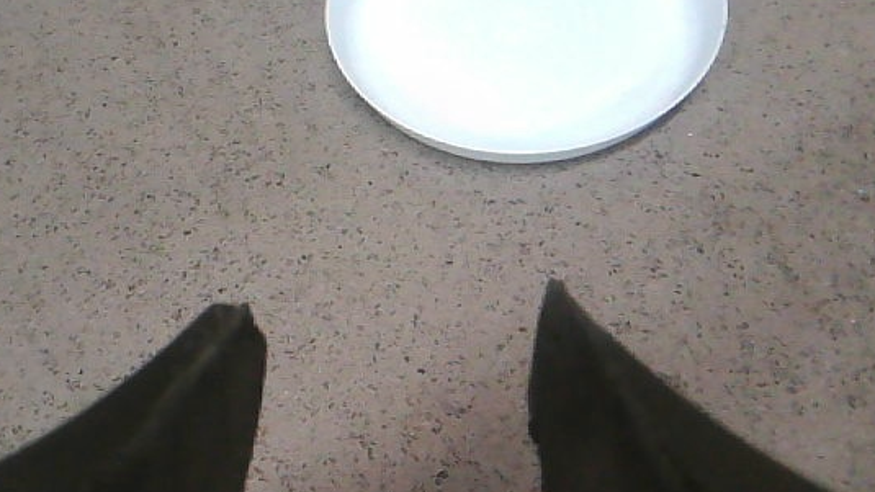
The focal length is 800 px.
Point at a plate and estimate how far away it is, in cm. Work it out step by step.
Location: (520, 18)
Endpoints: (326, 17), (726, 17)
Size in pixels = 726 - 326 = 400 px
Actual size: about 18.3 cm
Distance from the camera = focal length * actual size / size in pixels = 800 * 18.3 / 400 = 36.6 cm
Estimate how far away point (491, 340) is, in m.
0.30
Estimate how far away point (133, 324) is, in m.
0.32
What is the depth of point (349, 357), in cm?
30.6
